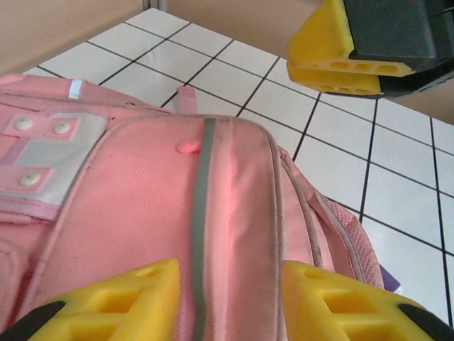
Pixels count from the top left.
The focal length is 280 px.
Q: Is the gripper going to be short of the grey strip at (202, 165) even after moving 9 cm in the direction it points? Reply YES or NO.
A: YES
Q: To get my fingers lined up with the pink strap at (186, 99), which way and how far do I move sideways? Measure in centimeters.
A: Left: 6.2 cm
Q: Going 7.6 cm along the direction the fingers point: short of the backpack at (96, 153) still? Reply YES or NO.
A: YES
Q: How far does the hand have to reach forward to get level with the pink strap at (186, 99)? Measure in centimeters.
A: 35.7 cm
